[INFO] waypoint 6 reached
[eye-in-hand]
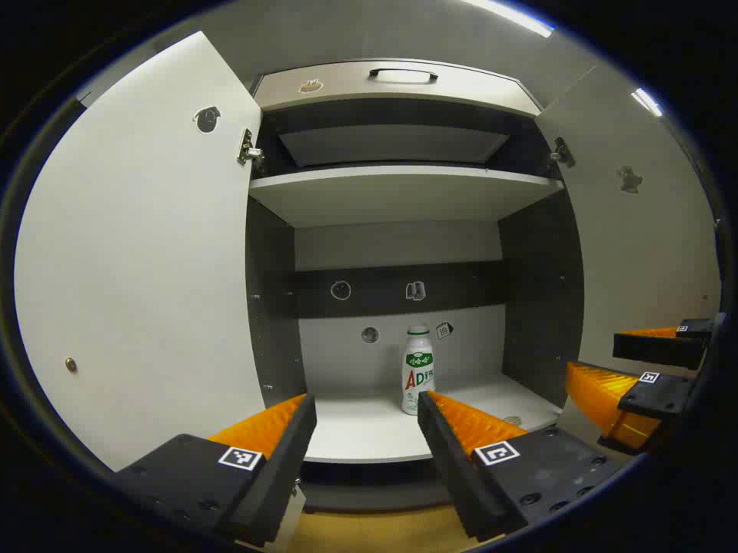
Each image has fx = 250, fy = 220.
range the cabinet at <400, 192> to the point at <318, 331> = 14.9 inches
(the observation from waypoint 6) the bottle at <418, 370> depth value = 15.7 inches
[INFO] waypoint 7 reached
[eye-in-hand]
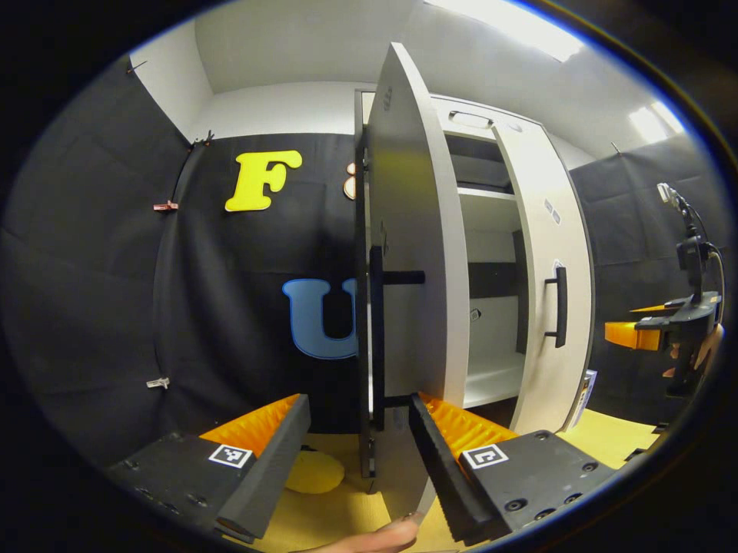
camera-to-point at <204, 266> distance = 29.6 inches
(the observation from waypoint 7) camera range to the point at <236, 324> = 30.8 inches
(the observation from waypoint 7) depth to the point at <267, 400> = 30.7 inches
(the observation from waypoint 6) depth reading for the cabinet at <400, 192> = 14.7 inches
